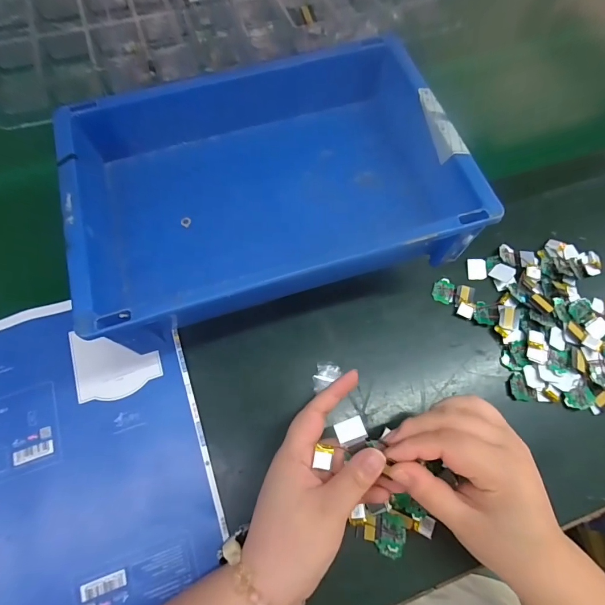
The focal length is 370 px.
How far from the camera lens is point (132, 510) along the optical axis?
1.008 ft

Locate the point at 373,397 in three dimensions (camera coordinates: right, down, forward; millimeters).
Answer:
(67, 89, 347)

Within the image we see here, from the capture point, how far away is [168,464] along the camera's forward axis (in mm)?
319

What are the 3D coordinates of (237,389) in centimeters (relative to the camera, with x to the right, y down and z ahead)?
(-6.1, 8.2, 34.7)

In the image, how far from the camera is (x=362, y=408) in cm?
34.2

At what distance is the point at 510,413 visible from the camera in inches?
13.60

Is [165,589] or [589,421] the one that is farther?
[589,421]

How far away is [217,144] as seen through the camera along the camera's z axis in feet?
1.196

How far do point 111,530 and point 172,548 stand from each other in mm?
53

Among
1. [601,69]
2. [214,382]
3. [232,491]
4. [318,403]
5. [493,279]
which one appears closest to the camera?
[318,403]

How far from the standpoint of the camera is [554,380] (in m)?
0.348

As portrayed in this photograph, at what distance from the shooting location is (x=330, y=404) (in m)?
0.273

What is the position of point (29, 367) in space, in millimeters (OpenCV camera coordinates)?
(-257, 61, 348)

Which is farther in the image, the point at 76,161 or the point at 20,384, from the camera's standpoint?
the point at 20,384

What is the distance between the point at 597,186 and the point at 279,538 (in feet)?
1.715

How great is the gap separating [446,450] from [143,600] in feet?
0.843

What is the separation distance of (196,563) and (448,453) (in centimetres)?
21.7

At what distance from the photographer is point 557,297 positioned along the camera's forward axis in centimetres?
37.1

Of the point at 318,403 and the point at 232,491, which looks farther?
the point at 232,491

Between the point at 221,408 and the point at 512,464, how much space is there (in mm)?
232

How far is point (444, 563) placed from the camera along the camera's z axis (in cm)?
33.9

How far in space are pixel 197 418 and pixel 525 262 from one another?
0.367m

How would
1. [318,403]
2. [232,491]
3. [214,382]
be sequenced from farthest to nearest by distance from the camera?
1. [214,382]
2. [232,491]
3. [318,403]
